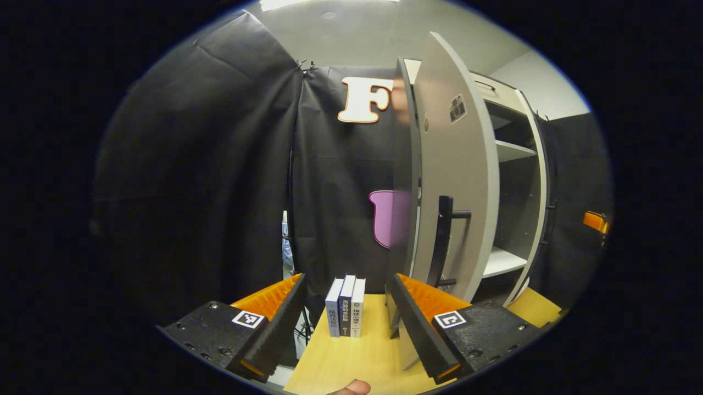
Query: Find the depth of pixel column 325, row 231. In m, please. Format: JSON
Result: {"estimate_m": 0.752}
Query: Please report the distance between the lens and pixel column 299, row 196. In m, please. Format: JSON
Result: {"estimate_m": 0.722}
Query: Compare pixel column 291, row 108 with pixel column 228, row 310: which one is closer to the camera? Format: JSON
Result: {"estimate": "pixel column 228, row 310"}
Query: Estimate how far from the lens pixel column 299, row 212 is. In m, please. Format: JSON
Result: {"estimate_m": 0.726}
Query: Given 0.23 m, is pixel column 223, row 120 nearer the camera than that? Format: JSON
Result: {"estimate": false}
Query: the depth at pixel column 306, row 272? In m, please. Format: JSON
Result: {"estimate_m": 0.744}
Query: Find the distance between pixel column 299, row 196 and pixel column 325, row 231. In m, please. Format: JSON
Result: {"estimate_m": 0.207}
